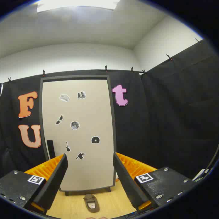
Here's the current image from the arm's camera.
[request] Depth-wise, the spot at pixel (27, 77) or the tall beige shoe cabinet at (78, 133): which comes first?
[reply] tall beige shoe cabinet at (78, 133)
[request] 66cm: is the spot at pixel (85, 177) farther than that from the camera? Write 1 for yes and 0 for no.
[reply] 0
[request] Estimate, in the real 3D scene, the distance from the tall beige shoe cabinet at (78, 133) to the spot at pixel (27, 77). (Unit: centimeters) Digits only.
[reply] 114.9
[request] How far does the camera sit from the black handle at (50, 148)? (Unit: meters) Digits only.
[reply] 0.365
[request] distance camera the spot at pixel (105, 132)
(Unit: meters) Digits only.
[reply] 0.478
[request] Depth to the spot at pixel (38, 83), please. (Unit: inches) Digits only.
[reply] 35.5
